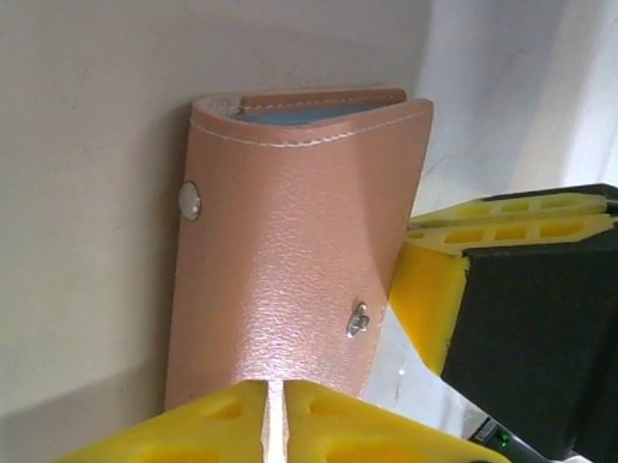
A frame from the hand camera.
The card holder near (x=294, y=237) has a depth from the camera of 103 mm.
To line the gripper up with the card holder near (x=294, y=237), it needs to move 3 mm to the right.
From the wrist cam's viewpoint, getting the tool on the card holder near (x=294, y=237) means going up.
